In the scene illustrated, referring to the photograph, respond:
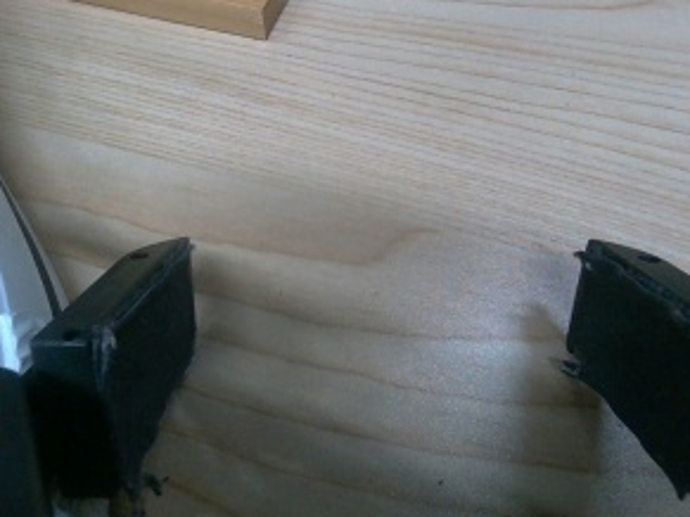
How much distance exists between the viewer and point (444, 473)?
0.093 metres

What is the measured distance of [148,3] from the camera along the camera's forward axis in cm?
14.5

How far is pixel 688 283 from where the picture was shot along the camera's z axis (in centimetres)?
7.4

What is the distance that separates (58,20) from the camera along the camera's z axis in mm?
148

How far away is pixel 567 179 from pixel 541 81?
3.2 centimetres

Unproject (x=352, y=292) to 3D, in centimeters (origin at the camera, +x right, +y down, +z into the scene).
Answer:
(0.1, 0.7, 11.0)

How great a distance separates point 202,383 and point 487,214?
2.84 inches

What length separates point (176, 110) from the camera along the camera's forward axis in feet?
0.435

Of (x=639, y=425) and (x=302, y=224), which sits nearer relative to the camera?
(x=639, y=425)

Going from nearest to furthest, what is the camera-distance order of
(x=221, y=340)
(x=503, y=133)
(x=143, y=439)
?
1. (x=143, y=439)
2. (x=221, y=340)
3. (x=503, y=133)

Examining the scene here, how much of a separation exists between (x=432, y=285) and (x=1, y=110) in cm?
12.0

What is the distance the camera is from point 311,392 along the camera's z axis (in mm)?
100

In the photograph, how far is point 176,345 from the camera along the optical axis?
0.285 feet

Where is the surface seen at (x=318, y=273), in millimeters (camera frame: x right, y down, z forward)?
(-6, 3, 111)

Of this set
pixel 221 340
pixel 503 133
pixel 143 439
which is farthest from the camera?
pixel 503 133

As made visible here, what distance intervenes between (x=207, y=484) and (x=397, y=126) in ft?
0.302

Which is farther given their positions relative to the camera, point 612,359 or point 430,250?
point 430,250

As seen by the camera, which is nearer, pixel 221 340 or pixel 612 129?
pixel 221 340

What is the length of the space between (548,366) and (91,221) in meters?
0.104

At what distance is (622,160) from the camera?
0.419ft

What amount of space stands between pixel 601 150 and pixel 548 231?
2.9 cm

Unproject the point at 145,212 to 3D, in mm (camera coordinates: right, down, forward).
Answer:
(-46, -11, 118)

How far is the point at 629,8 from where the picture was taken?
0.154m
